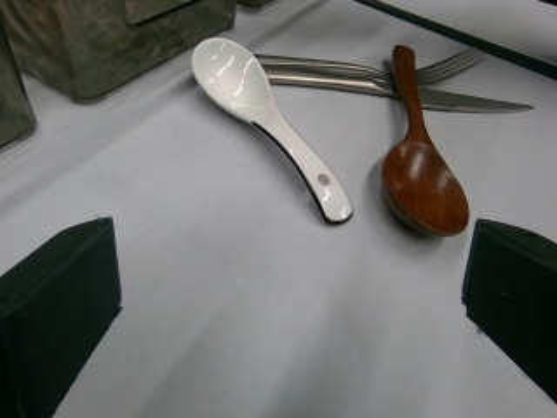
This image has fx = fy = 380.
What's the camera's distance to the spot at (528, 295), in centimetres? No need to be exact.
7cm
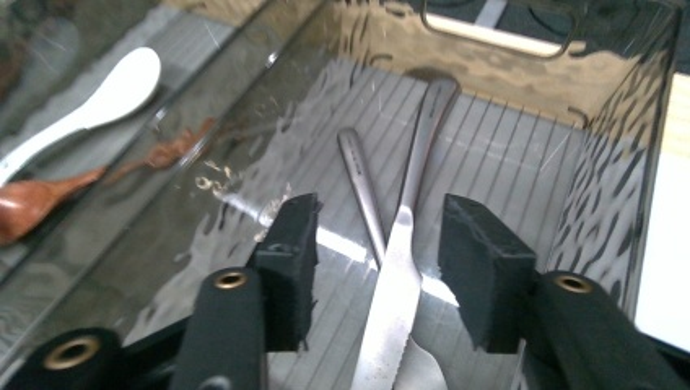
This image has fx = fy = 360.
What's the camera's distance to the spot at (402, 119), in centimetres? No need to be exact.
23cm
